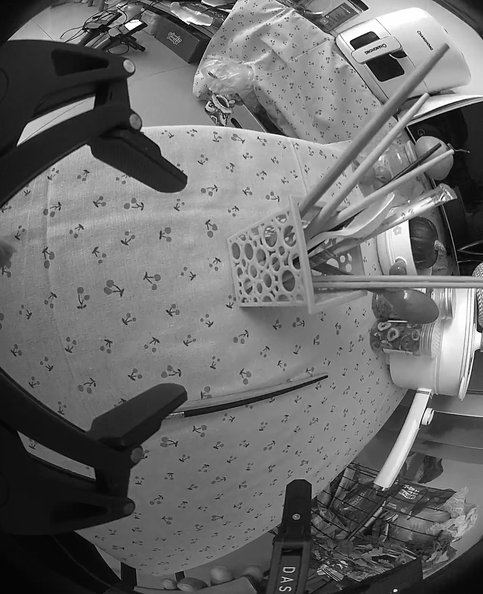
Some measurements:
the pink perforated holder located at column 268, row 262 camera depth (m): 0.17
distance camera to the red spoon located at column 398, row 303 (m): 0.15
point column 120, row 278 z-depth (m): 0.16
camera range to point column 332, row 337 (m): 0.29
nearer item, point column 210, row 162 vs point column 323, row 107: point column 210, row 162
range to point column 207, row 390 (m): 0.20
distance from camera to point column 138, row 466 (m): 0.15
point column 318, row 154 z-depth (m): 0.30
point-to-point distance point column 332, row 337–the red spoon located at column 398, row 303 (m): 0.15
